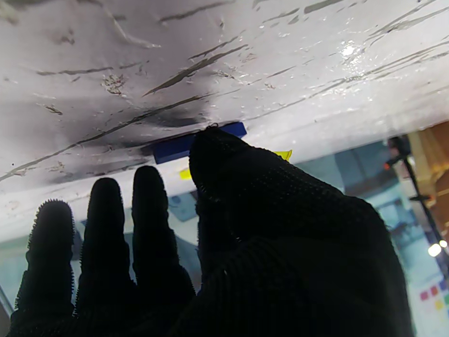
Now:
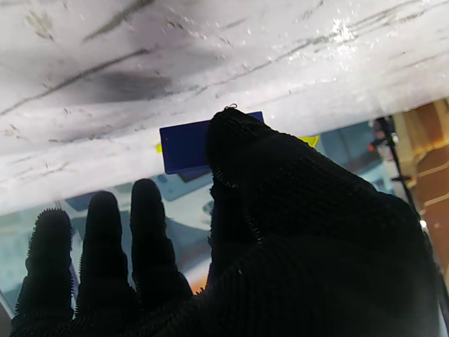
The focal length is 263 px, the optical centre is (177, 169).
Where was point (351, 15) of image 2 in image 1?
[387, 57]
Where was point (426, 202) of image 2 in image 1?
[447, 222]
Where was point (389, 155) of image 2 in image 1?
[406, 173]
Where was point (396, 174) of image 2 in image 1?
[414, 193]
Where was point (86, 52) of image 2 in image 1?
[145, 103]
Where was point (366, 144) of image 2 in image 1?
[381, 163]
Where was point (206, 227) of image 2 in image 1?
hidden
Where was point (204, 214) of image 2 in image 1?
hidden
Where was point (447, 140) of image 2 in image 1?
out of view
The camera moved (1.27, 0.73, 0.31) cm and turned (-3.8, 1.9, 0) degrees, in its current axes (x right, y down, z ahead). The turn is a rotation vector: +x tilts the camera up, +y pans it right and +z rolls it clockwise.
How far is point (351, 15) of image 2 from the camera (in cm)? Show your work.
In image 1: (387, 57)
Lens distortion: small
With the camera's turn undone = (387, 57) rotated by (3.8, -1.9, 0) degrees = (379, 39)
Shift in x = 379 - 351 = 28 px
Pixels from centre = 379 - 177 = 202 px
Depth = (focal length * move right - pixels from centre * move ahead) / shift = (263 * 1.27 - 202 * 0.31) / 28 = (334.01 - 62.62) / 28 = 271.39 / 28 = 9.7 cm
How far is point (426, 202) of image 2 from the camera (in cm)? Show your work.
In image 1: (447, 222)
Lens distortion: too large to triangulate
Depth by eye ≈ 107.9 cm
